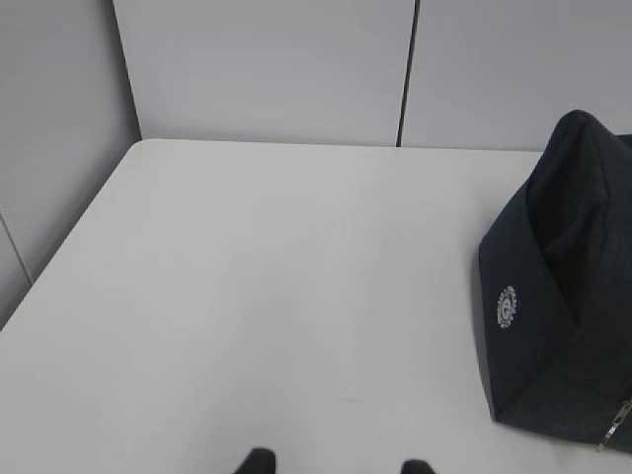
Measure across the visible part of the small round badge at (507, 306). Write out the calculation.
True span ≈ 3.7 cm
Edge pixels: (507, 286), (507, 328)
Apparent span = 328 - 286 = 42 px
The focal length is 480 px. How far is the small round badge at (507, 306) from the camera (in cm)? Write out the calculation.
Distance from the camera = focal length · true span / apparent span = 480 · 3.7 / 42 = 42.3 cm
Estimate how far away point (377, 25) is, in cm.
58.9
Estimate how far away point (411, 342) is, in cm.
43.6
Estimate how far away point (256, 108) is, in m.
0.675
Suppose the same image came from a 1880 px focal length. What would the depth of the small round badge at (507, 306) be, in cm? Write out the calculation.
Distance from the camera = focal length · true span / apparent span = 1880 · 3.7 / 42 = 165.6 cm
